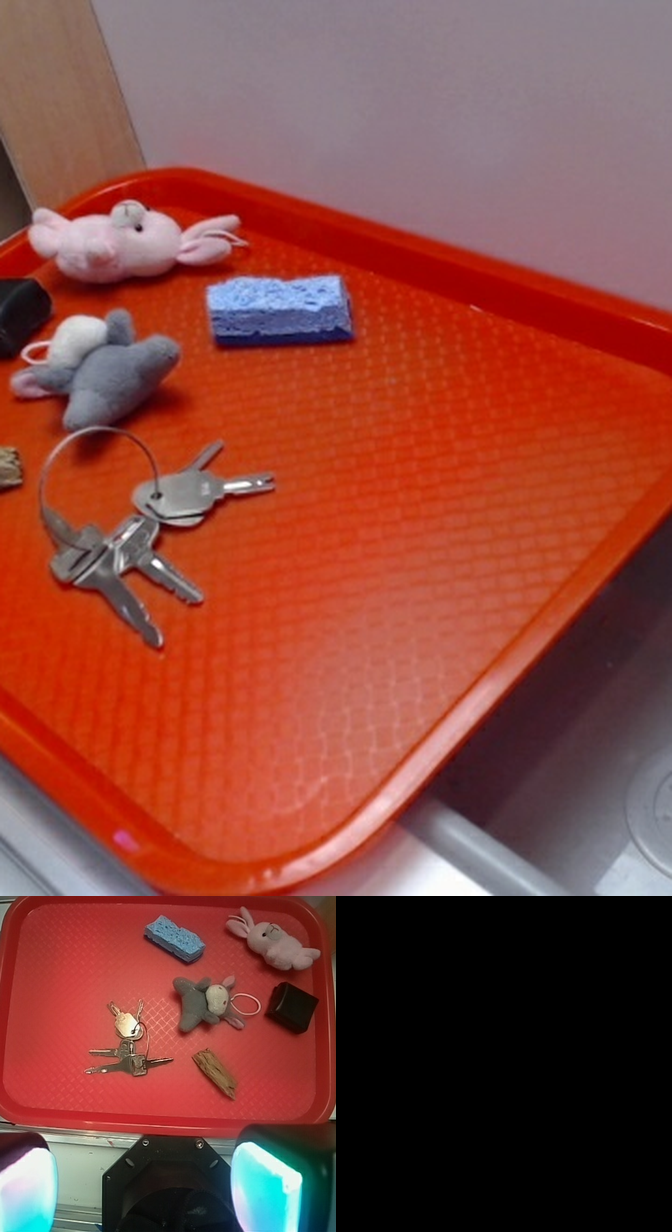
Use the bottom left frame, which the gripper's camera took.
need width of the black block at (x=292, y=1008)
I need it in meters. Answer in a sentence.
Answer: The real-world width of the black block at (x=292, y=1008) is close to 0.050 m.
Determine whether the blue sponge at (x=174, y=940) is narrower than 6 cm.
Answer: Yes.
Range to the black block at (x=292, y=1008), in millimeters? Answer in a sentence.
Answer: Seen from the camera, the black block at (x=292, y=1008) lies at a depth of 263 mm.
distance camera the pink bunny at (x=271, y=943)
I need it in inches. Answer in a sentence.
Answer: In this image, the depth of the pink bunny at (x=271, y=943) is roughly 10.4 in.
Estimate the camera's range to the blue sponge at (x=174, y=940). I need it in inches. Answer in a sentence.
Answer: From the viewpoint of this photo, the blue sponge at (x=174, y=940) is 11.1 in away.
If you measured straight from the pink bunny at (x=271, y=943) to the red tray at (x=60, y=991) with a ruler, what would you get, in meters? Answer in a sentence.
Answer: The real-world distance between the pink bunny at (x=271, y=943) and the red tray at (x=60, y=991) is approximately 0.258 m.
